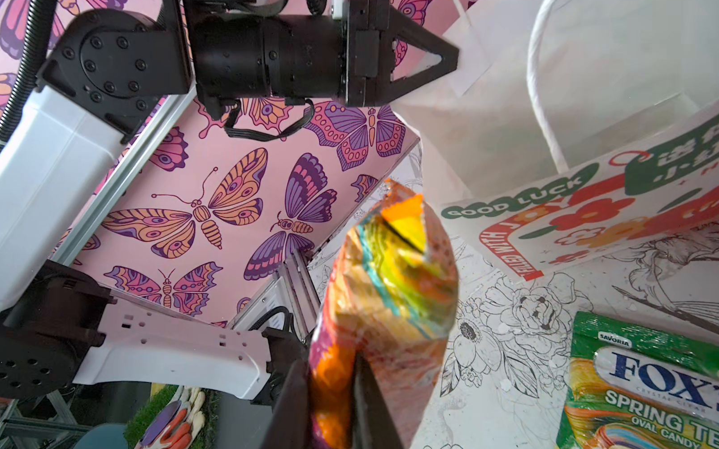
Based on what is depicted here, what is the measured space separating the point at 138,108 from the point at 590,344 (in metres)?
0.436

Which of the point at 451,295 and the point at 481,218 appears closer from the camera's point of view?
the point at 451,295

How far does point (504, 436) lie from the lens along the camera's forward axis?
351 mm

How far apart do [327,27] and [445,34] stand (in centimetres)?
10.3

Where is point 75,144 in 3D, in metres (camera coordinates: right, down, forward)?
(-0.186, -0.049, 0.177)

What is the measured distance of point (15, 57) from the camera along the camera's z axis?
1.217 ft

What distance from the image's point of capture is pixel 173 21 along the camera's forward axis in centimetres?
17.0

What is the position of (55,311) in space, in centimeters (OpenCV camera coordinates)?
(-26.5, 7.1, 24.3)

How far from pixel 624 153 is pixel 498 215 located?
2.73 inches

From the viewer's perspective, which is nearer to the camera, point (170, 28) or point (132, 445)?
point (170, 28)

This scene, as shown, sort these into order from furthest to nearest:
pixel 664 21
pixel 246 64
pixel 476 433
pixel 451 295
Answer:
1. pixel 476 433
2. pixel 664 21
3. pixel 246 64
4. pixel 451 295

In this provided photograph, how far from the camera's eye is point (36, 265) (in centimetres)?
20.6

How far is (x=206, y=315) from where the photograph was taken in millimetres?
724

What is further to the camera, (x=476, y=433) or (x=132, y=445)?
(x=132, y=445)

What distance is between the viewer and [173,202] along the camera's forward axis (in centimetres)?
55.8

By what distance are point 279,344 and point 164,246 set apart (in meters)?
0.360

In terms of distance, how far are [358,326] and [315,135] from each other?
575mm

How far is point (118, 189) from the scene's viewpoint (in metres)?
0.484

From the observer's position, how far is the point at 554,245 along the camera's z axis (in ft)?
0.924

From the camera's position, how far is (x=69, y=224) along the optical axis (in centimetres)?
20.5

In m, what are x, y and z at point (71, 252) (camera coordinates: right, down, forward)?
(-0.521, 0.048, 0.500)

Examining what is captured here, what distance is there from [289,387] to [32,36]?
226 mm

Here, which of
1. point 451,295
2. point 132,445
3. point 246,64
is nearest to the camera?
point 451,295
